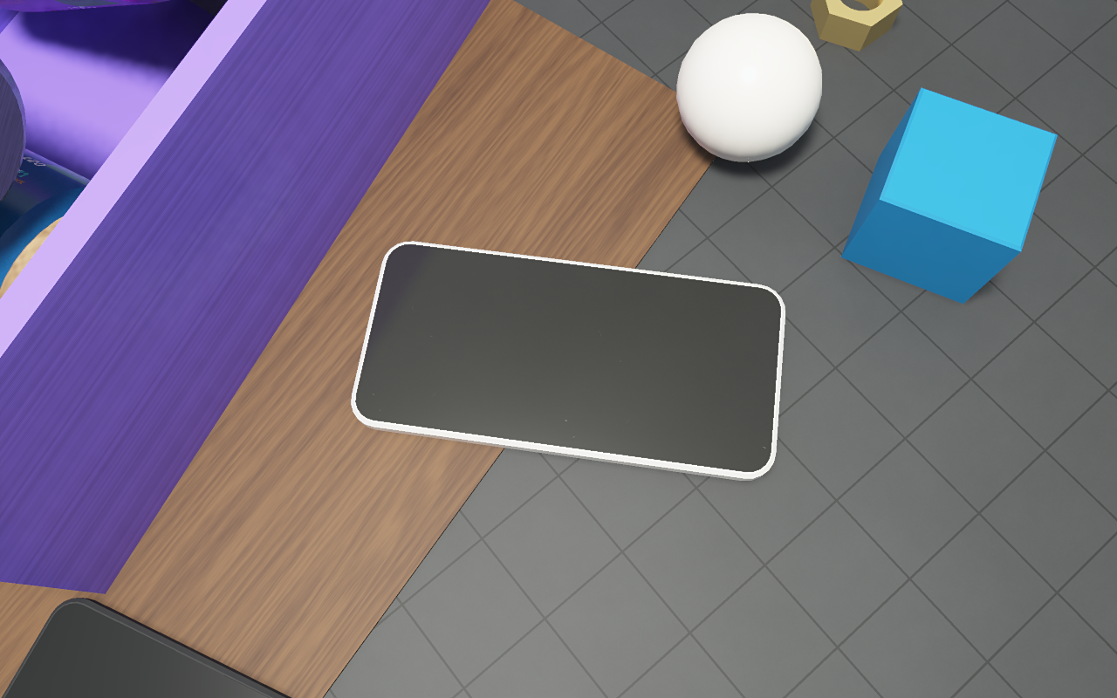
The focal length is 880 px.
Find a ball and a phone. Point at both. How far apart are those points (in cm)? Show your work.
Ball: at (749, 87), depth ≈ 32.5 cm
Phone: at (574, 360), depth ≈ 33.8 cm
Offset across the image ≈ 11.9 cm
Depth offset = 33.8 - 32.5 = 1.3 cm
Total distance = √(offset across the image² + depth offset²) = √(11.9² + 1.3²) = 12.0 cm
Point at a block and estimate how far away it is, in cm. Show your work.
Location: (950, 196)
Edges: (918, 286), (985, 109)
Size in pixels = √((985 - 918)² + (286 - 109)²) = 189 px
Physical size ≈ 7.0 cm
Distance from the camera = focal length · physical size / size in pixels = 880 · 7.0 / 189 = 32.6 cm
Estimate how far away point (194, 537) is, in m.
0.327
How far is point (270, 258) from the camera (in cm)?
32.5
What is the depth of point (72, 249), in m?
0.233
